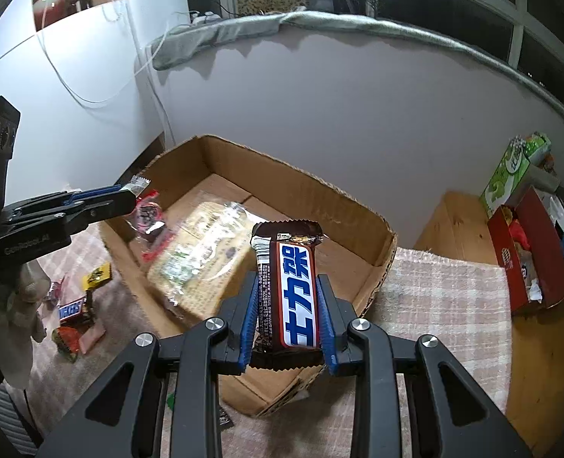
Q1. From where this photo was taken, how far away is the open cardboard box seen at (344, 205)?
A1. Depth: 19.1 centimetres.

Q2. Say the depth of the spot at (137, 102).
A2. It's 53.8 centimetres away.

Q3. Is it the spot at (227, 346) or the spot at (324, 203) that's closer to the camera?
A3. The spot at (227, 346), by the look of it.

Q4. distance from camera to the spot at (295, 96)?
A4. Its depth is about 51.2 centimetres.

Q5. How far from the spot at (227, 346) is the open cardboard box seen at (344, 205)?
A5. Approximately 15.1 centimetres.

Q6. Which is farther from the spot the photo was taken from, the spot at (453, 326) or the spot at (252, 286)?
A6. The farther one is the spot at (453, 326).

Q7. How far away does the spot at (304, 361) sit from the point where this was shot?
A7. Close to 9.6 centimetres.

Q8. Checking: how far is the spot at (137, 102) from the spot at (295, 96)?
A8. Roughly 48.1 centimetres in a straight line.

